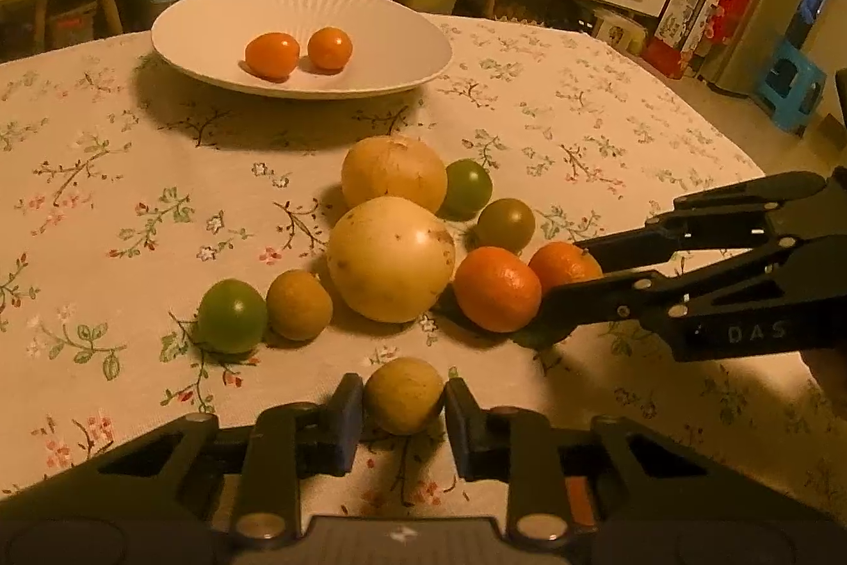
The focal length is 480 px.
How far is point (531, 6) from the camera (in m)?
1.446
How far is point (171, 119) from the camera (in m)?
0.255
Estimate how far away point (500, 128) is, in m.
0.321
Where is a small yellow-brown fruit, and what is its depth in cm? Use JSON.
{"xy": [403, 395], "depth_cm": 15.0}
